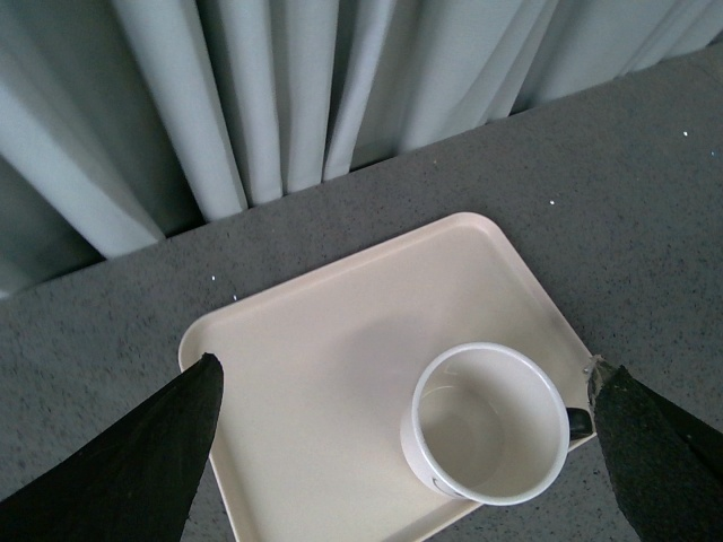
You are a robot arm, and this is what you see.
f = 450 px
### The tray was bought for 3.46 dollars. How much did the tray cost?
3.46 dollars

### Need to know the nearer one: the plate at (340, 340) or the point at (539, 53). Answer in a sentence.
Comparing how far the plate at (340, 340) and the point at (539, 53) are from the camera, the nearer is the plate at (340, 340).

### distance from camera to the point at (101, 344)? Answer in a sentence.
The range from the camera to the point at (101, 344) is 14.3 in.

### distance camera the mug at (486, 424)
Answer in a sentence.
The mug at (486, 424) appears at a camera distance of 13.6 in.

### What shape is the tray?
The tray is rectangular with rounded corners.

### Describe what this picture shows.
A white mug with a dark handle sits on a pale tray on a speckled dark grey surface, with light grey curtains behind it and dark gripper fingers at the lower corners.

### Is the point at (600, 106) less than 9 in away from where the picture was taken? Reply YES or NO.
NO

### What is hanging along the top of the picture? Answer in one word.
Curtain

